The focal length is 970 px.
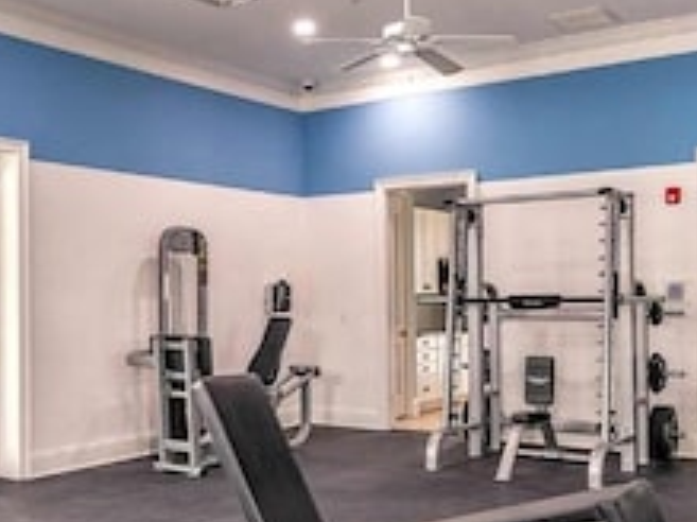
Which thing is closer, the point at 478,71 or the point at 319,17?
the point at 319,17

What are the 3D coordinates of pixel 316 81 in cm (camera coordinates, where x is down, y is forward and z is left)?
(-157, 857, 30)

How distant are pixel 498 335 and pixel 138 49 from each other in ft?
11.1

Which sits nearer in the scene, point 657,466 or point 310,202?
point 657,466

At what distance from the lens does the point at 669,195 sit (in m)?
7.17

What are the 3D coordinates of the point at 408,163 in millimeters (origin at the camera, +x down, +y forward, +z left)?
(-812, 8296, -487)

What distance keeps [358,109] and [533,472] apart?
3.66m

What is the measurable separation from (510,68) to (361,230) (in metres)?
1.84

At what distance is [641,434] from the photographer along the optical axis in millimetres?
6617

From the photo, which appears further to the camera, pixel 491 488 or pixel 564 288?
pixel 564 288

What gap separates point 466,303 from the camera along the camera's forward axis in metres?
6.99

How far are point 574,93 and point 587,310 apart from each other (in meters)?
1.65

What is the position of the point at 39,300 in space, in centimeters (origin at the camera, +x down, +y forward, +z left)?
(26, 623, 203)

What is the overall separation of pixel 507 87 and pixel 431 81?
25.8 inches

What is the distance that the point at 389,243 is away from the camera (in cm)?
847

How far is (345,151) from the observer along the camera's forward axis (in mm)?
8668

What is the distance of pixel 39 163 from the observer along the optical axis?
6285 millimetres

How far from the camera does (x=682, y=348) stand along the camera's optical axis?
23.3 ft

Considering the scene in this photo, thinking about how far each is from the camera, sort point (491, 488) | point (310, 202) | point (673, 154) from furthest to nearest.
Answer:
point (310, 202), point (673, 154), point (491, 488)

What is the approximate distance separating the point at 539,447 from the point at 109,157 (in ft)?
12.1

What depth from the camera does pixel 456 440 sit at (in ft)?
24.7

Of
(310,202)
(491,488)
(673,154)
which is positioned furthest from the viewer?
(310,202)

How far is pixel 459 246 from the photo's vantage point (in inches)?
284
